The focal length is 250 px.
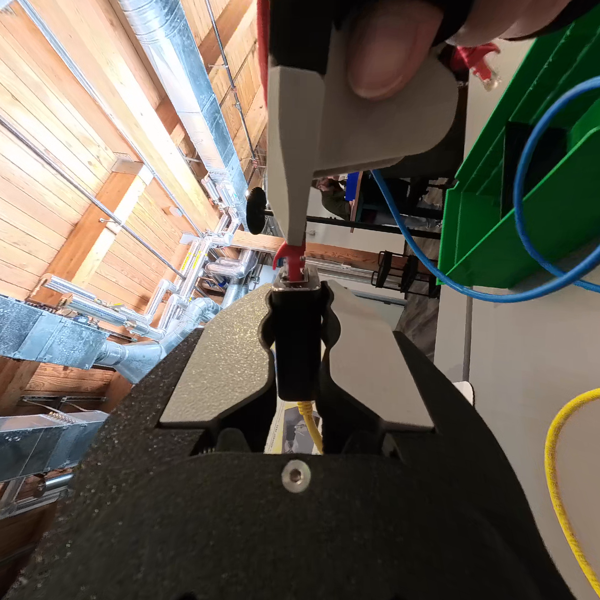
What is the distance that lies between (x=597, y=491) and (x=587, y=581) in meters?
0.072

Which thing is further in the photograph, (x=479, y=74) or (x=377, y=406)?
(x=479, y=74)

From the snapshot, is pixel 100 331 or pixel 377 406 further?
pixel 100 331

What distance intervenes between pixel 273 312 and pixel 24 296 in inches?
114.47

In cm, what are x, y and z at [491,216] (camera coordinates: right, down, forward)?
(34.7, -15.1, 45.7)

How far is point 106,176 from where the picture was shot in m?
2.444

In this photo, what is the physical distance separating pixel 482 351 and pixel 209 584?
52.5cm

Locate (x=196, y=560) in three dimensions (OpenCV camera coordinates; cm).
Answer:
(-1.6, 4.1, 3.9)

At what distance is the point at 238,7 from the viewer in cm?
349.1

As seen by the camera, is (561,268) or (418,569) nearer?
(418,569)

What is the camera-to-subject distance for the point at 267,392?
7.1cm

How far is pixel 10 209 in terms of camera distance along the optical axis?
1.833 meters

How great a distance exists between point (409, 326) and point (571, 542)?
154.64 inches

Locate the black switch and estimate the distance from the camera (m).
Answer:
(296, 344), 0.114 m

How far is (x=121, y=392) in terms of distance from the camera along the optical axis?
2886 mm

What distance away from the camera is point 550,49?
0.286 metres

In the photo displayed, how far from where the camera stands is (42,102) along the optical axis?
1.878m

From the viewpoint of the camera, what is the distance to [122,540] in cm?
4.1
